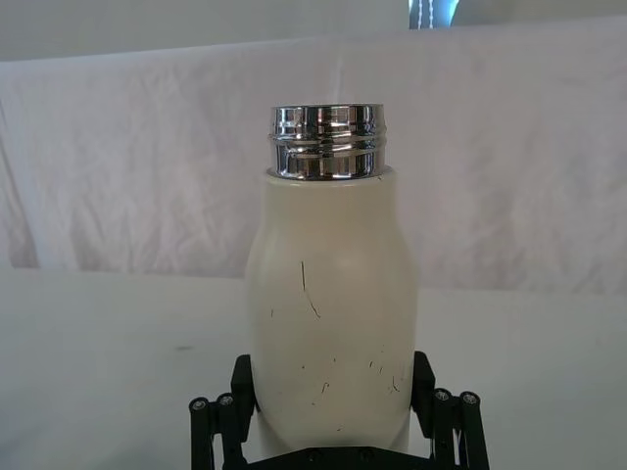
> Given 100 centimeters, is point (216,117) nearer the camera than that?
Yes
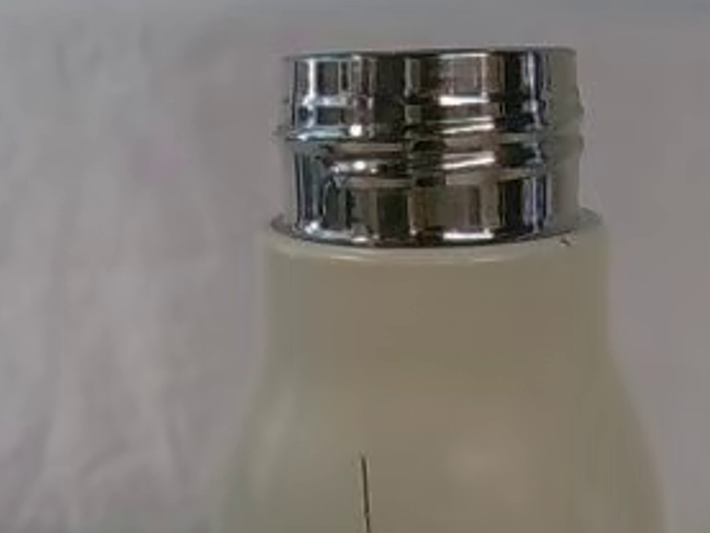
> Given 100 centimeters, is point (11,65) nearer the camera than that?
Yes
